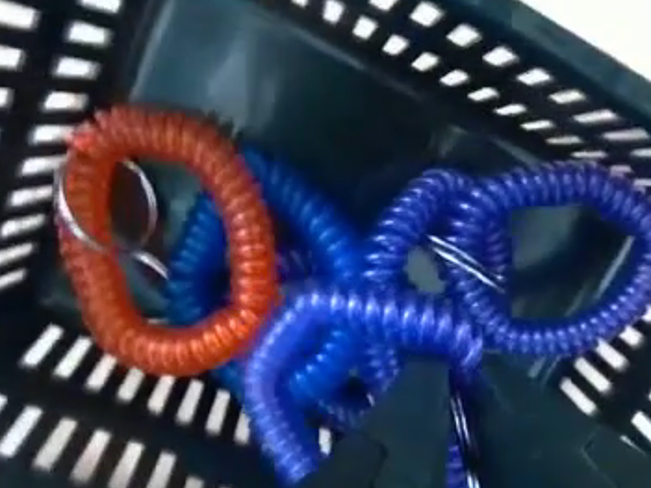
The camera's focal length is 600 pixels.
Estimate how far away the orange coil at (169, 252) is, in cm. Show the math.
Physical size ≈ 5.7 cm
Endpoints: (121, 107), (208, 367)
Apparent size = √((208 - 121)² + (367 - 107)²) = 274 px
Distance from the camera = focal length · physical size / apparent size = 600 · 5.7 / 274 = 12.5 cm
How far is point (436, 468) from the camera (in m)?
0.064
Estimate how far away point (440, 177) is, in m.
0.132
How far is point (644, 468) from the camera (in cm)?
6.4
